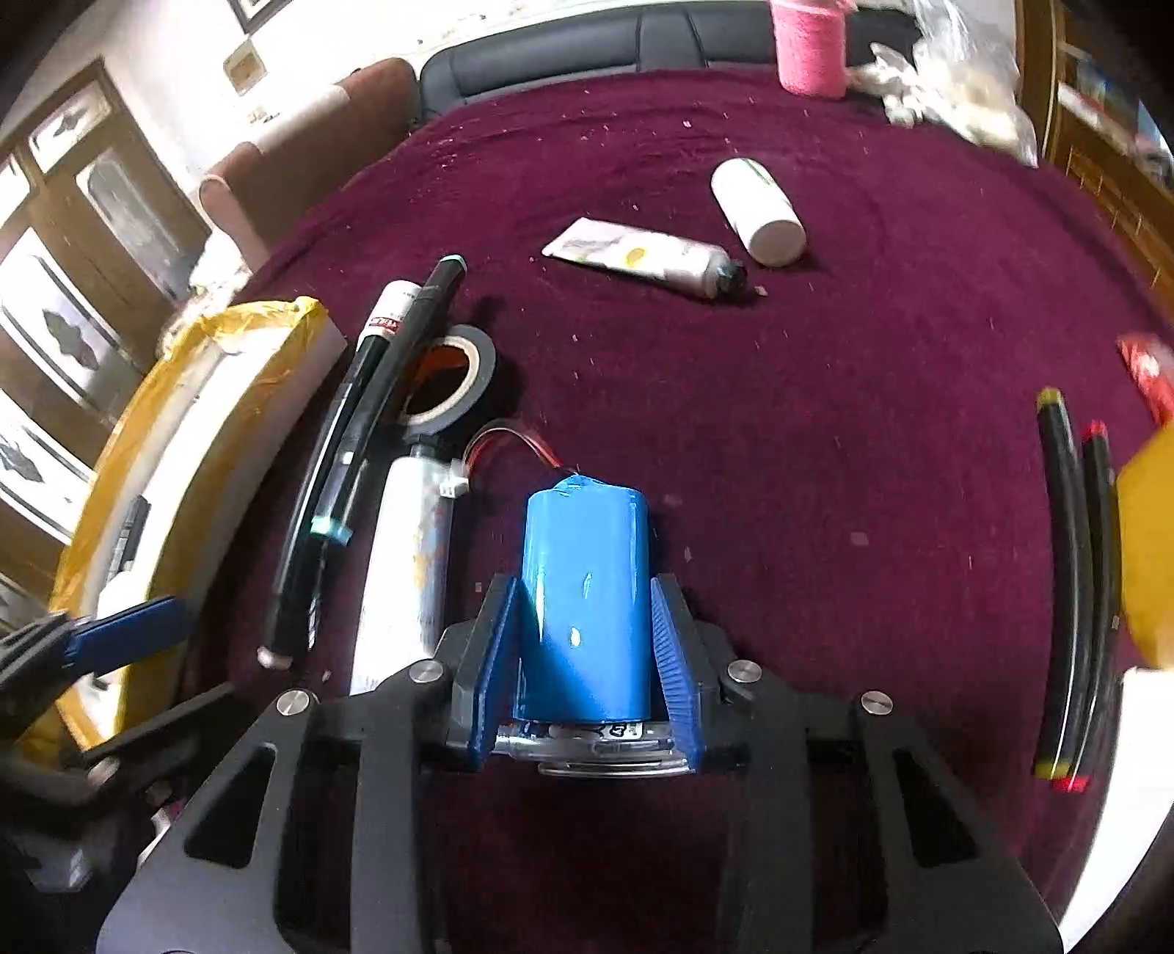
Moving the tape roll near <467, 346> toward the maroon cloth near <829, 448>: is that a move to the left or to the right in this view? right
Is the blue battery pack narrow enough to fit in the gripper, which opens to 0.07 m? yes
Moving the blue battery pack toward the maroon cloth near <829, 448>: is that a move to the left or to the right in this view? right
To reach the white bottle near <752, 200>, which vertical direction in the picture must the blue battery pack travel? up
